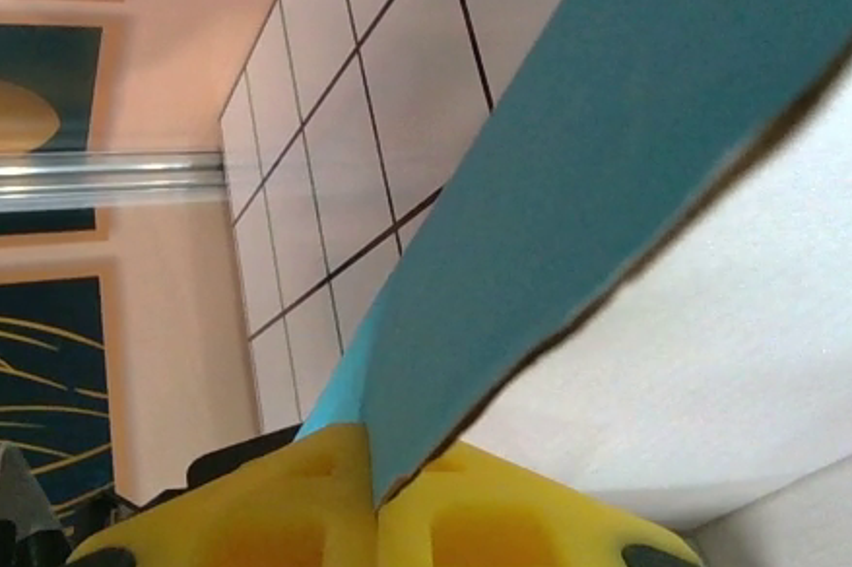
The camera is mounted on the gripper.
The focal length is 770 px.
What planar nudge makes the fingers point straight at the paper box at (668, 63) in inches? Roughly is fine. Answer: right 1, up 2
